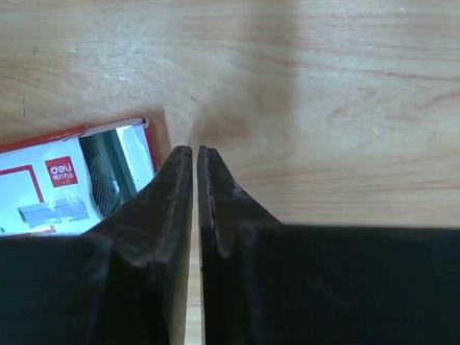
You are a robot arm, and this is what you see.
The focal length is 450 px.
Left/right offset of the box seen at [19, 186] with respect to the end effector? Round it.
Estimate: 0.06m left.

